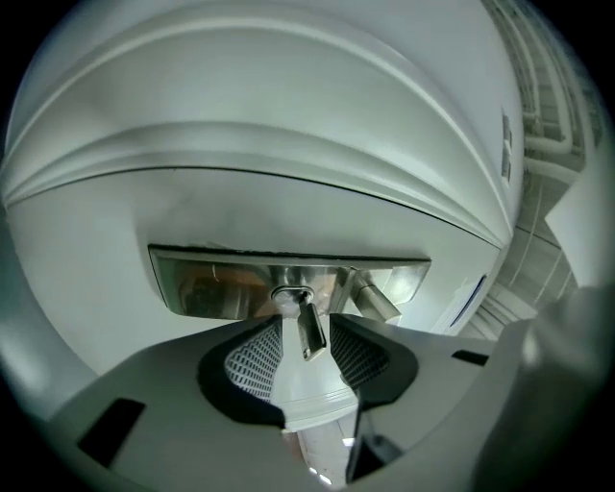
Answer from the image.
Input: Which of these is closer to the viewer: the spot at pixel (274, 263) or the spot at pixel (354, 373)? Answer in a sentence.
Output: I'd say the spot at pixel (354, 373).
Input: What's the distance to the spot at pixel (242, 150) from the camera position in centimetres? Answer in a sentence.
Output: The depth is 8.0 cm.
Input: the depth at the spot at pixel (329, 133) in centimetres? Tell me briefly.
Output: Maybe 8.4 cm.
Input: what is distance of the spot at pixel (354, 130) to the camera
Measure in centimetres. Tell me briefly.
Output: Somewhere near 8.3 cm.
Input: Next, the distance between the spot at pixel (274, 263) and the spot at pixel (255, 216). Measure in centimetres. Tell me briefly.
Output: About 3.7 cm apart.
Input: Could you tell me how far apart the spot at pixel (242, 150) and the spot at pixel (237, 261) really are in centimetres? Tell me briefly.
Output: Somewhere around 7.7 cm.
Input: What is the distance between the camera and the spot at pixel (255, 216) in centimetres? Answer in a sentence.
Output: I'd say 10.0 cm.
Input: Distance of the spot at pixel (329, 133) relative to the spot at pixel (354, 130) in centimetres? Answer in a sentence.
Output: I'd say 1.8 cm.
